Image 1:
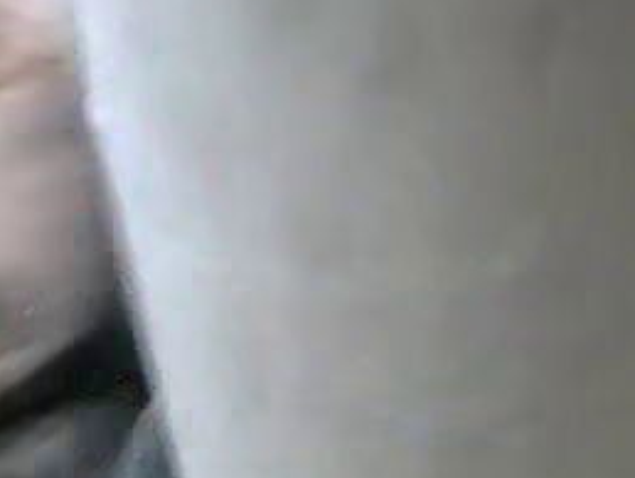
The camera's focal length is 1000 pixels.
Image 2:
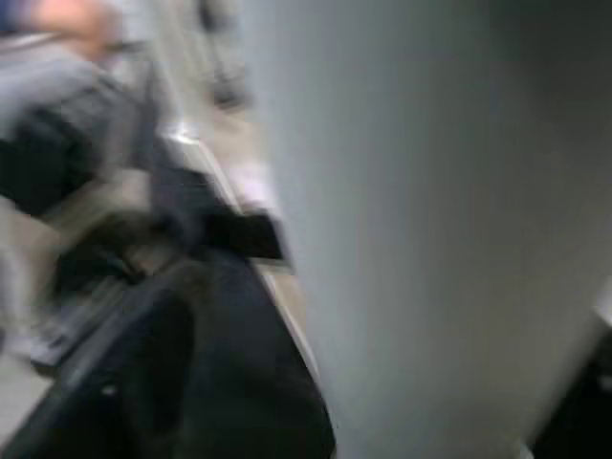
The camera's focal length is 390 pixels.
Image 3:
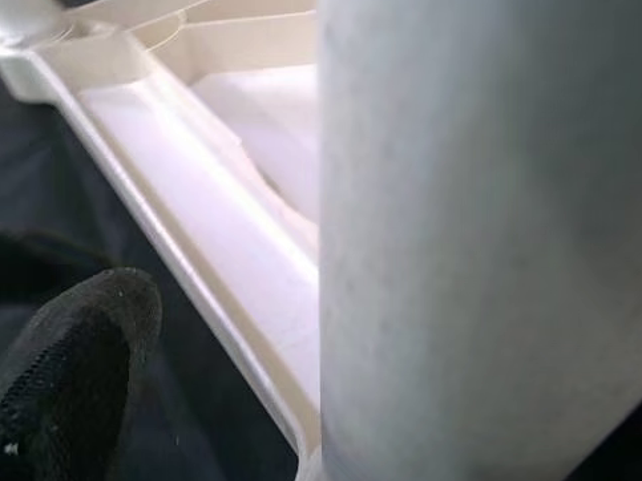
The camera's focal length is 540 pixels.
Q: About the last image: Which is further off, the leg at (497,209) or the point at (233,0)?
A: the point at (233,0)
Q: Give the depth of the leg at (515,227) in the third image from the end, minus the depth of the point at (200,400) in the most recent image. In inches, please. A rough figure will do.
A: -5 inches
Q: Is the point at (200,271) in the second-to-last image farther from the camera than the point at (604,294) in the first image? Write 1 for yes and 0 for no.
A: 1
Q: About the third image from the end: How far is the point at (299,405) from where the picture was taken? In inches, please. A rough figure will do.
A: 2 inches
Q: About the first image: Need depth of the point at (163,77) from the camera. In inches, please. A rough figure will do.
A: 2 inches
